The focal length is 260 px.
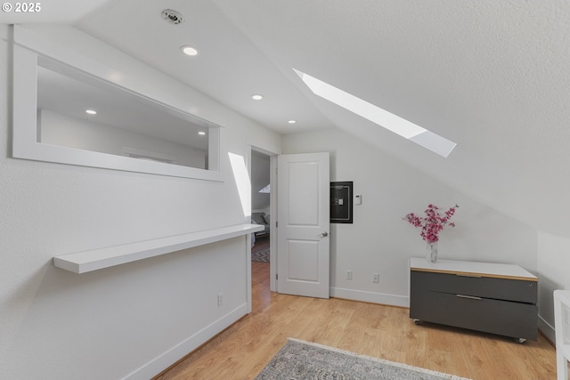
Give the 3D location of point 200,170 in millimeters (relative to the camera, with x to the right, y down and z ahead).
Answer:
(-815, -190, 2500)

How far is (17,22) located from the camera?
1273mm

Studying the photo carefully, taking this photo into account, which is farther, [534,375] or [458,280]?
[458,280]

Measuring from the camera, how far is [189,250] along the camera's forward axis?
2.31 meters

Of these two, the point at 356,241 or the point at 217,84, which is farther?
the point at 356,241

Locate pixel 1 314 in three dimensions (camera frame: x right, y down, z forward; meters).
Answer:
(-1.37, 0.60, 1.25)

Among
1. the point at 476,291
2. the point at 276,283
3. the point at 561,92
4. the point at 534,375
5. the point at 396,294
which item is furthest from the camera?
the point at 276,283

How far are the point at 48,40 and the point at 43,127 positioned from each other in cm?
250

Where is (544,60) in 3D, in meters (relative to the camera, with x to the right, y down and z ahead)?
(0.49, -0.24, 0.48)

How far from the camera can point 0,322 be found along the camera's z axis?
4.09 feet

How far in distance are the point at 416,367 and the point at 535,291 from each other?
1337mm

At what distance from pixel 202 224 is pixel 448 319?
2.63 m

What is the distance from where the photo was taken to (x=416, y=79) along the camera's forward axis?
86 cm

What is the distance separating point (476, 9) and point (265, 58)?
5.15 ft

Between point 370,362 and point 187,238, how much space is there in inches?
71.7

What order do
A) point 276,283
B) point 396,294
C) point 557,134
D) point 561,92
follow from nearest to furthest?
1. point 561,92
2. point 557,134
3. point 396,294
4. point 276,283

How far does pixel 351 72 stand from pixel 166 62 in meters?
1.46

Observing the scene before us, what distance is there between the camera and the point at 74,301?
1.52 meters

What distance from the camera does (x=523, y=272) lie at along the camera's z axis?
248 cm

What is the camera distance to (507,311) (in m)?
2.40

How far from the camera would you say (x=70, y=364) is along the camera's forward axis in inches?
59.0

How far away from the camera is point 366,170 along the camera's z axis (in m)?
3.49
